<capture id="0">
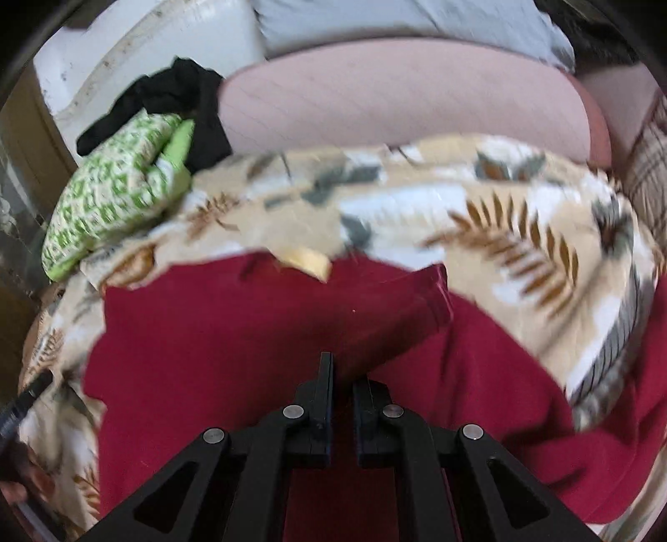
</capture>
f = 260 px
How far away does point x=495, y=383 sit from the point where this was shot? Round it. Roughly 11 cm
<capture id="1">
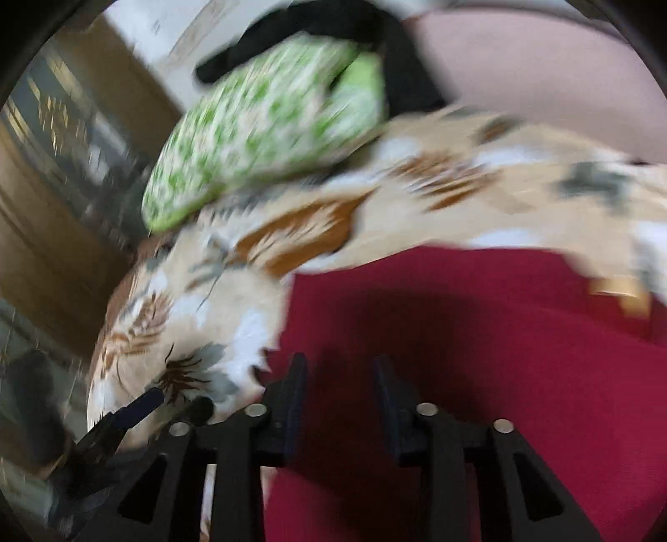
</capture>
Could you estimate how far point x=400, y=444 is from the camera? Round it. Roughly 7 cm
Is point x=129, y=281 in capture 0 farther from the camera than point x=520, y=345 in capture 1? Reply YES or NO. YES
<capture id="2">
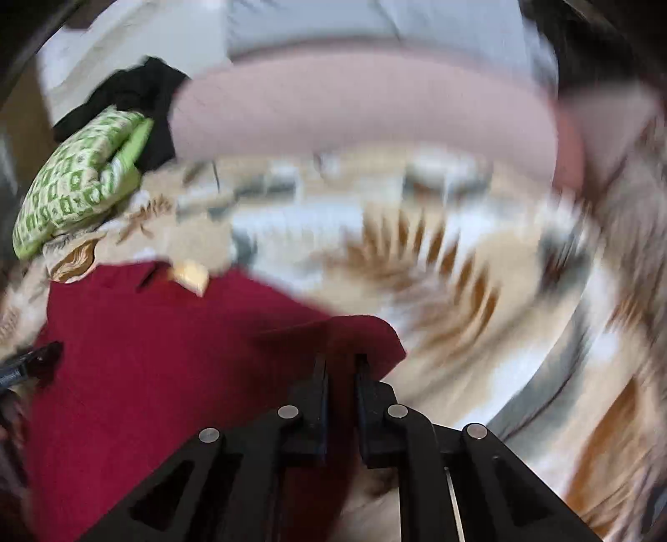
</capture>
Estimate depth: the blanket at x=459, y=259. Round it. Roughly 22 cm
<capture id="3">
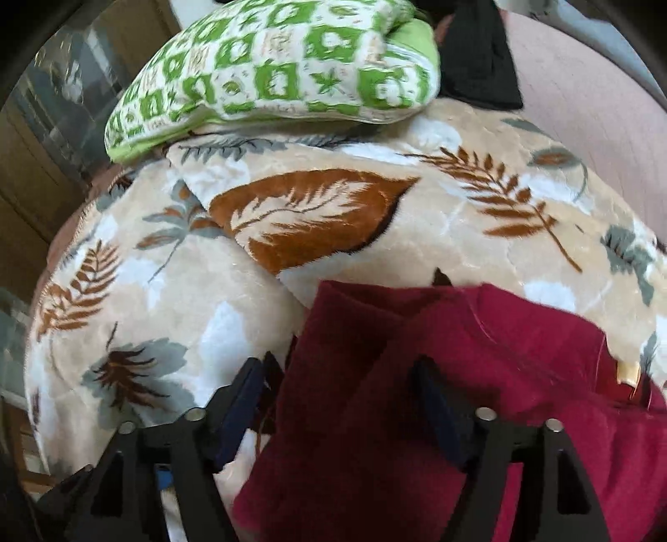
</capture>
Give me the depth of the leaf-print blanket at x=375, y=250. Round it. Roughly 17 cm
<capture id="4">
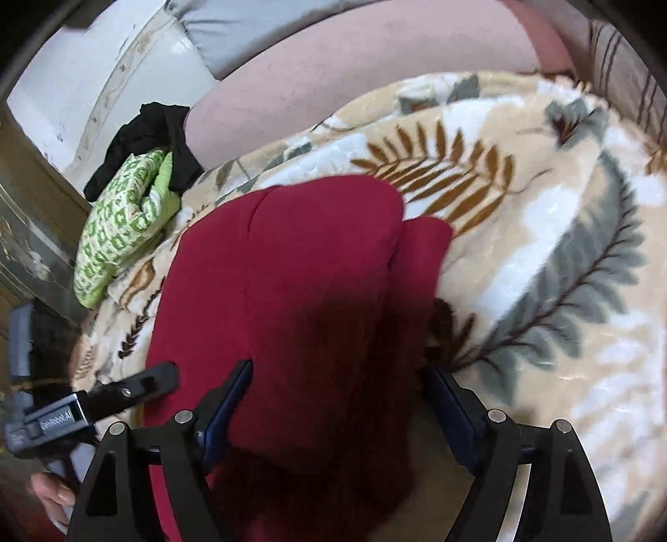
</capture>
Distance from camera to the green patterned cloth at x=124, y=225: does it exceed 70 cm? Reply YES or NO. NO
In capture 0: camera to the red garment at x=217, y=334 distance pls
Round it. Roughly 17 cm
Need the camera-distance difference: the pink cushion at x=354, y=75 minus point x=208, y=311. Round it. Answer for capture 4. Roughly 10 cm
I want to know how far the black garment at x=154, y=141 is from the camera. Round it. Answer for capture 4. Roughly 40 cm
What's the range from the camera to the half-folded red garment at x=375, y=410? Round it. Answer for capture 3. Roughly 9 cm
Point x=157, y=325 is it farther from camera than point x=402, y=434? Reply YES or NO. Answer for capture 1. YES
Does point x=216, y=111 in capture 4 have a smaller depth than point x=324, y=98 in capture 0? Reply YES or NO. NO
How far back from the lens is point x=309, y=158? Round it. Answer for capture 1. Roughly 25 cm
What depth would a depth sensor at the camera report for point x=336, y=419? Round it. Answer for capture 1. Roughly 13 cm
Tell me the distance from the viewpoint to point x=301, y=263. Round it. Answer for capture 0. Roughly 21 cm
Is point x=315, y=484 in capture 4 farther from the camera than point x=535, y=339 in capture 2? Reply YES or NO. NO
